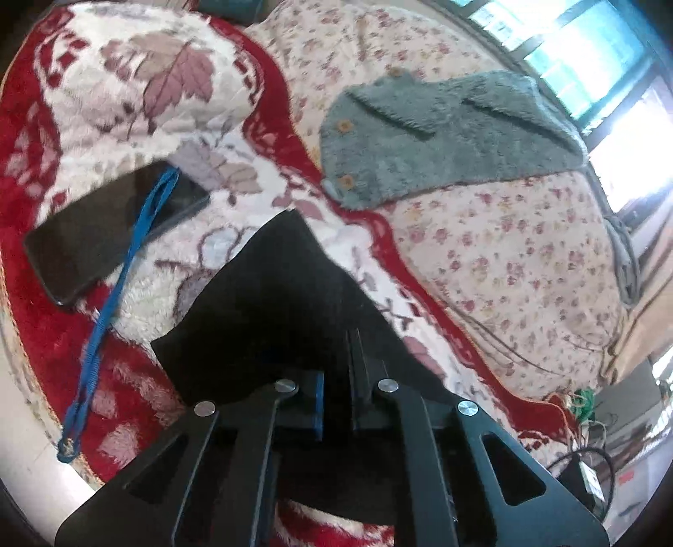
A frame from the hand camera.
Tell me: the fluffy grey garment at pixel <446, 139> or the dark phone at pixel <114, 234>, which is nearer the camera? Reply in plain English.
The closer one is the dark phone.
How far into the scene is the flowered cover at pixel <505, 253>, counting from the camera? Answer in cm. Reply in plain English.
Its depth is about 48.2 cm.
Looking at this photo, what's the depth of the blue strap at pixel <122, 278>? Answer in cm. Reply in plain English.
The camera is 11.7 cm from the blue strap at pixel <122, 278>.
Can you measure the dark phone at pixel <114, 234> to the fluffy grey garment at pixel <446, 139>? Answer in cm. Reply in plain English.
Straight line: 54.8 cm.
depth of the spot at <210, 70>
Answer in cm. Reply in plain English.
Its depth is about 24.0 cm.
